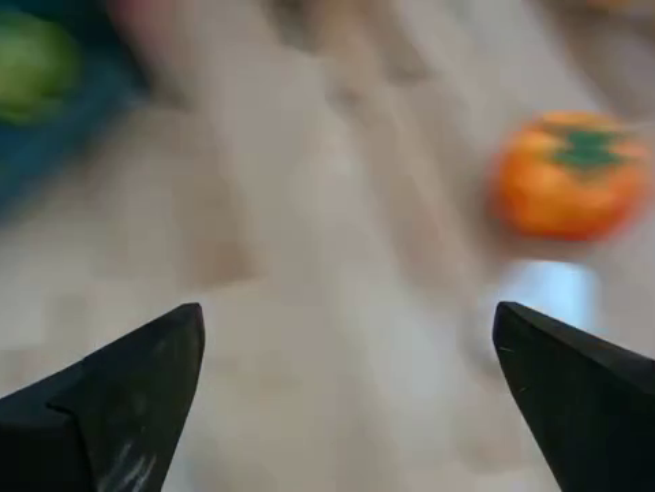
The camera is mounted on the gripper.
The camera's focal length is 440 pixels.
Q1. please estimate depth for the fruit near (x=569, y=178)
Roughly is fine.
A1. 24 cm

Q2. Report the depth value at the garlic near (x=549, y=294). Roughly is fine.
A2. 22 cm

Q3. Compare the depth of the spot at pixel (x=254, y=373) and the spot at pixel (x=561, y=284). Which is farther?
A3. The spot at pixel (x=254, y=373)

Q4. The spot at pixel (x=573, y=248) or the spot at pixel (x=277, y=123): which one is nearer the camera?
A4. The spot at pixel (x=573, y=248)

